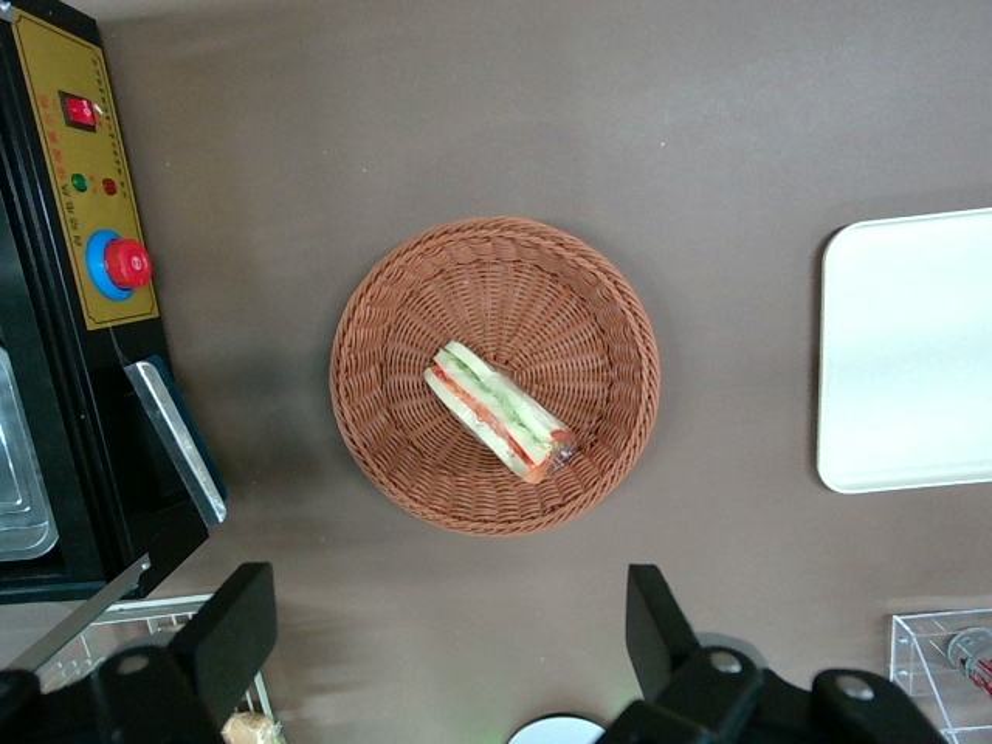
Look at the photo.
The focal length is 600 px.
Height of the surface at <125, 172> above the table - 0.019 m
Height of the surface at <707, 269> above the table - 0.000 m
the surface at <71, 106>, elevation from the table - 0.069 m
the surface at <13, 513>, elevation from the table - 0.110 m
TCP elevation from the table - 0.424 m
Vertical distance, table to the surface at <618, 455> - 0.051 m
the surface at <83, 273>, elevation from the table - 0.109 m
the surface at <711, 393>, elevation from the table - 0.000 m
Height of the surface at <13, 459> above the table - 0.105 m
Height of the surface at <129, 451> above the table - 0.111 m
